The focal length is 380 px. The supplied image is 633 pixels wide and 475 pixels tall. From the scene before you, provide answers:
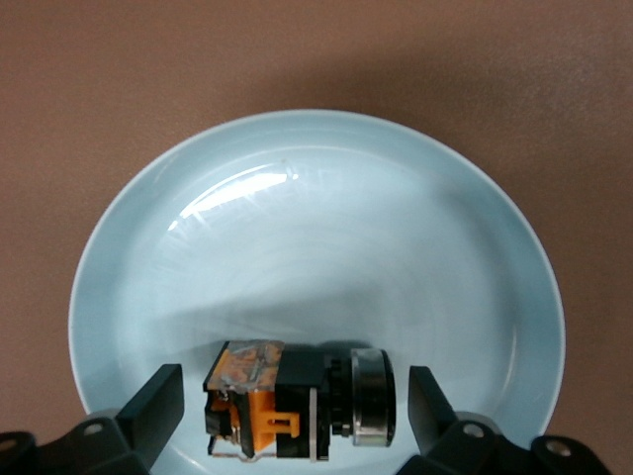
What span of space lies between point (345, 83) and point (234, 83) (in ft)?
0.13

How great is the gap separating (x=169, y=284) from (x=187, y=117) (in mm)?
65

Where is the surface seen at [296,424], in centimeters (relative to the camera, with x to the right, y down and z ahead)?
(-0.8, 6.2, 13.0)

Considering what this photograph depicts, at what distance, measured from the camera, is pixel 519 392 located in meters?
0.15

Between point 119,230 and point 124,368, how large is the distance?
0.06 metres

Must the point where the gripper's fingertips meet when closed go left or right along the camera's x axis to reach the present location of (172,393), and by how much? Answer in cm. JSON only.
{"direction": "left", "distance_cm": 4.4}

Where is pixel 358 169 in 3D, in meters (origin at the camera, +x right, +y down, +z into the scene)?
(0.014, -0.026, 0.137)

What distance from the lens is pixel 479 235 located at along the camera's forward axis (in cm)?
14.0

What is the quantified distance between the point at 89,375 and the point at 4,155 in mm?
92

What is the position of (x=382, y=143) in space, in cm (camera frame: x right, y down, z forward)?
(2.1, -3.3, 12.8)

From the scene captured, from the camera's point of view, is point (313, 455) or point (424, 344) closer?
point (313, 455)

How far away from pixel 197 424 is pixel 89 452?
3.12 inches

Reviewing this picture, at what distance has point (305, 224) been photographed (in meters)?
0.14

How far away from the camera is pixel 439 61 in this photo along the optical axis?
0.14 meters

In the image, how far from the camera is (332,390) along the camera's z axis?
0.14 meters

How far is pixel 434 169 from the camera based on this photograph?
0.13 metres

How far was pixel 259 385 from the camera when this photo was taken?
130 mm

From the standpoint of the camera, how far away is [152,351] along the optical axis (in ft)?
0.52

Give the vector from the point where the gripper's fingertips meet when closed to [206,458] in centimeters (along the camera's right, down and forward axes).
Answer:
(-4.1, 3.6, 0.7)

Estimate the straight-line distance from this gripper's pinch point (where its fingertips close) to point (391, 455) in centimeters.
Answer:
5.5

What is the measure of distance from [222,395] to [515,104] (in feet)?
0.48

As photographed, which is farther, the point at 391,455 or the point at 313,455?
the point at 391,455

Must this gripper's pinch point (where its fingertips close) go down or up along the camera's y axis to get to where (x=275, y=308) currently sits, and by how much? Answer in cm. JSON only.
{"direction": "up", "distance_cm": 3.5}

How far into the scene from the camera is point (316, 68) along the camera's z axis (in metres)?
0.14
